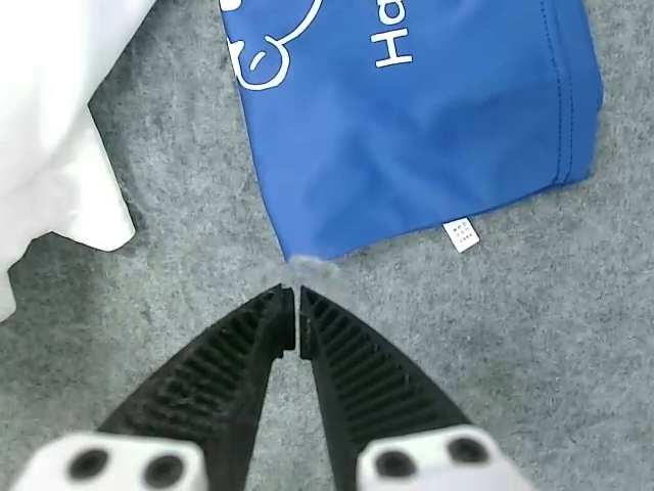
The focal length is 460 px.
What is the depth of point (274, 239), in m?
0.258
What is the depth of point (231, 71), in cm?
25.0
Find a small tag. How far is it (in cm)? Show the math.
Pixel: (460, 230)
Opposite edges: (454, 221), (470, 247)
Size in pixels = √((470 − 454)² + (247 − 221)²) = 31 px
Physical size ≈ 1.7 cm
Distance from the camera = focal length × physical size ÷ size in pixels = 460 × 1.7 ÷ 31 = 25.2 cm
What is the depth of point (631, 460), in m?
0.283
